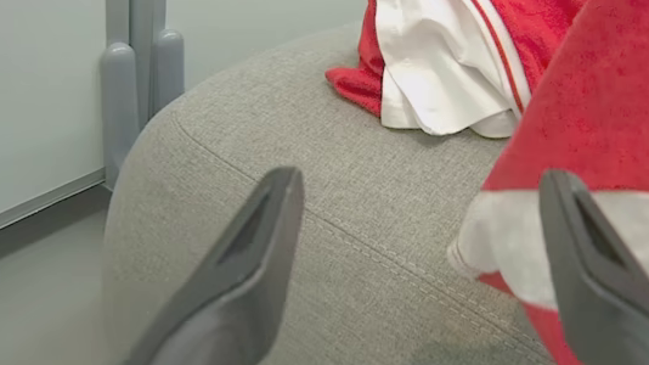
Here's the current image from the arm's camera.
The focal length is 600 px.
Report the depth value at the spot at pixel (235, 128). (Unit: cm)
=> 39.5cm
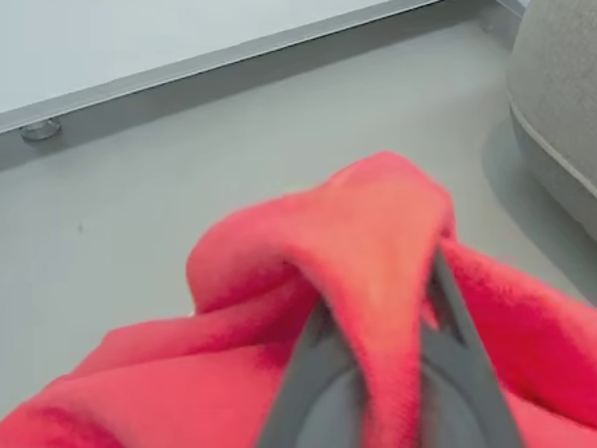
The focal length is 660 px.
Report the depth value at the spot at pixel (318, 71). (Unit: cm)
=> 76.4cm
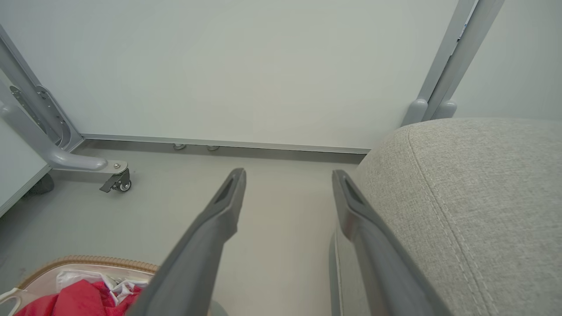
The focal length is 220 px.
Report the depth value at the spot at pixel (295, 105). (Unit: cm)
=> 52.0cm
